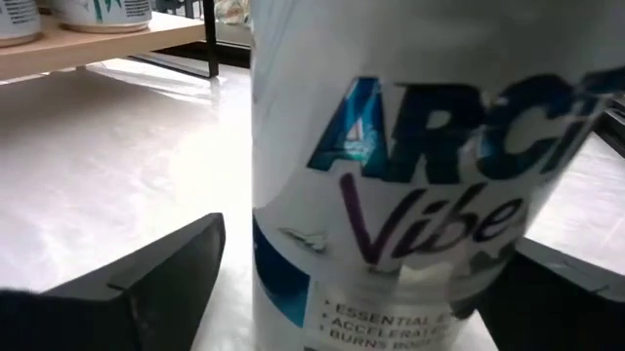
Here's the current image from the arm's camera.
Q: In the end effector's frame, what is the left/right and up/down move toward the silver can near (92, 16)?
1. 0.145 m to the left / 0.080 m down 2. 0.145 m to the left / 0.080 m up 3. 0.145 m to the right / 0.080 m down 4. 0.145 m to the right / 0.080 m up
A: 2
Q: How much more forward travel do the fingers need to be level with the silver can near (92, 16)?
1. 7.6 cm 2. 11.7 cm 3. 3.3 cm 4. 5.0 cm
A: 2
